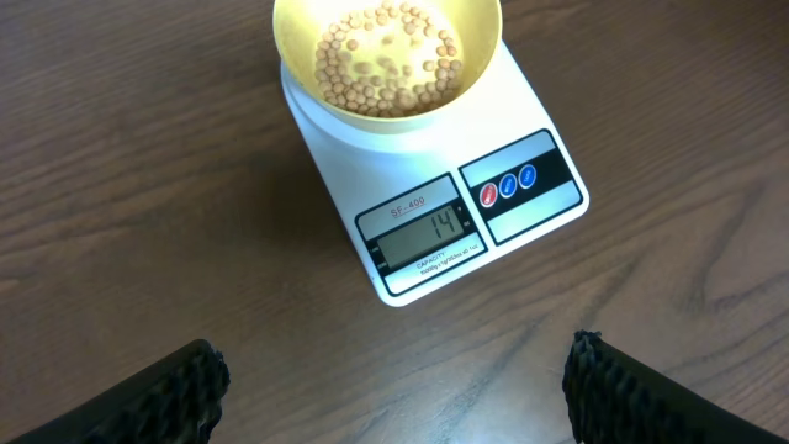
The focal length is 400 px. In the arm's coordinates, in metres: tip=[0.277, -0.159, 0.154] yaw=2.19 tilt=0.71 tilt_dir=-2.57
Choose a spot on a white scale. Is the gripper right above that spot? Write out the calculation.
White scale: pixel (445, 205)
Spot straight below the gripper: (385, 341)
Error right in the picture ≈ 0.036 m
Error up in the picture ≈ 0.084 m
Picture right, in the arm's axes = (cos(yaw), sin(yaw)) = (cos(2.19), sin(2.19)) = (-0.580, 0.814)
Picture up, in the arm's axes = (-sin(yaw), cos(yaw)) = (-0.814, -0.580)
Move = error right * picture right + error up * picture up = 0.036 * (-0.580, 0.814) + 0.084 * (-0.814, -0.580) = (-0.089, -0.019) m
Goal = tip + move = (0.277, -0.159) + (-0.089, -0.019) = (0.188, -0.178) m
Distance to move = sqrt((-0.089)^2 + (-0.019)^2) = 0.091 m
Lined up (within 0.02 m)? 0.091 >= 0.02, so no
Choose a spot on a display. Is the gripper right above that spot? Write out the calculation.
Display: pixel (437, 228)
Spot straight below the gripper: (385, 341)
Error right in the picture ≈ 0.030 m
Error up in the picture ≈ 0.068 m
Picture right, in the arm's axes = (cos(yaw), sin(yaw)) = (cos(2.19), sin(2.19)) = (-0.580, 0.814)
Picture up, in the arm's axes = (-sin(yaw), cos(yaw)) = (-0.814, -0.580)
Move = error right * picture right + error up * picture up = 0.030 * (-0.580, 0.814) + 0.068 * (-0.814, -0.580) = (-0.073, -0.015) m
Goal = tip + move = (0.277, -0.159) + (-0.073, -0.015) = (0.204, -0.174) m
Distance to move = sqrt((-0.073)^2 + (-0.015)^2) = 0.075 m
Lined up (within 0.02 m)? 0.075 >= 0.02, so no
